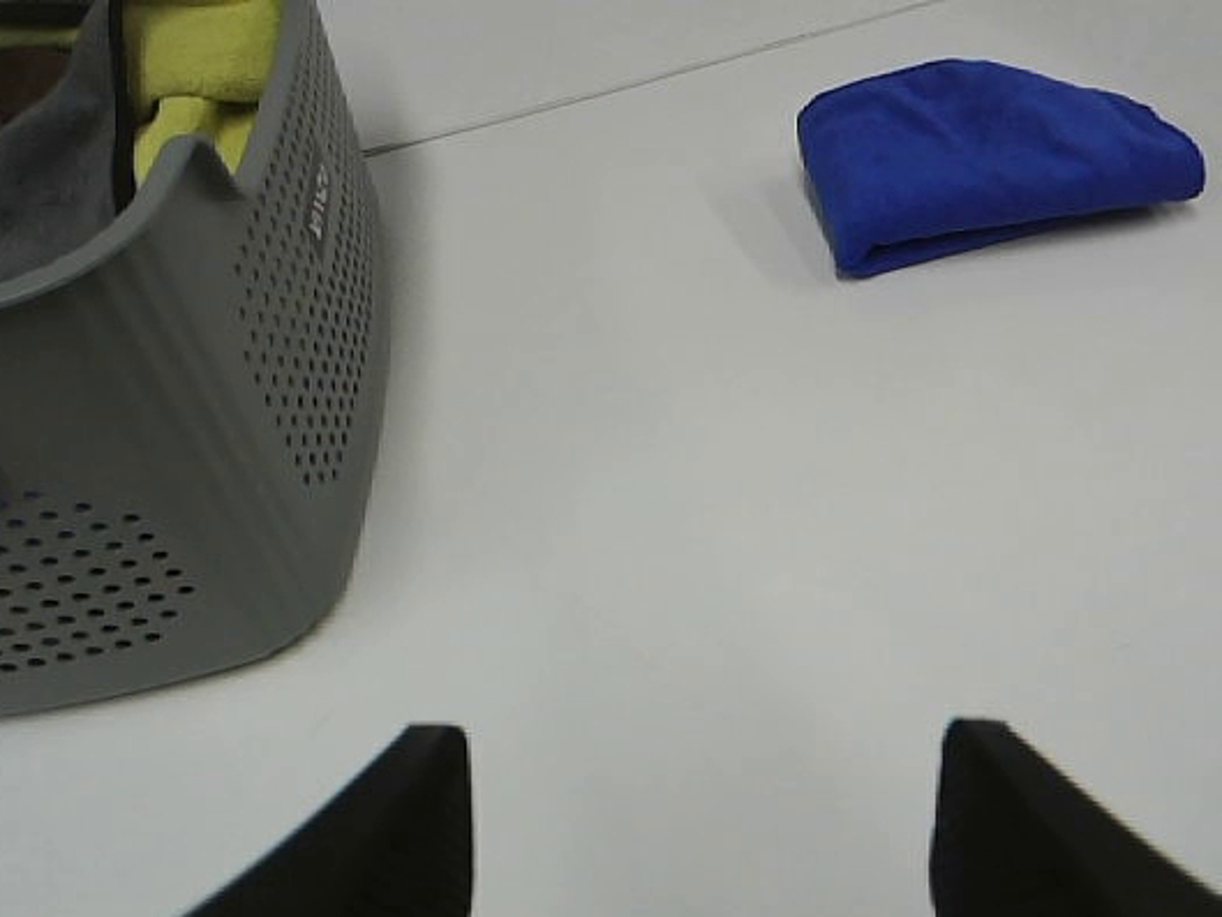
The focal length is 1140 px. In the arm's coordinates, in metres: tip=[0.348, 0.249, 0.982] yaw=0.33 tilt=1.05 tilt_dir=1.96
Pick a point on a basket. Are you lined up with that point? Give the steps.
Basket: at (174, 442)
Going straight down, the gripper lands: below the picture
Offset right in the picture ≈ -0.172 m
Offset up in the picture ≈ 0.188 m
Picture right, in the arm's axes = (cos(yaw), sin(yaw)) = (cos(0.33), sin(0.33)) = (0.946, 0.324)
Picture up, in the arm's axes = (-sin(yaw), cos(yaw)) = (-0.324, 0.946)
Move = offset right × picture right + offset up × picture up = -0.172 × (0.946, 0.324) + 0.188 × (-0.324, 0.946) = (-0.224, 0.122) m
Target = tip + move = (0.348, 0.249) + (-0.224, 0.122) = (0.124, 0.371) m
Distance to move = √((-0.224)² + 0.122²) = 0.255 m
Lined up (within 0.02 m)? 0.255 ≥ 0.02, so no
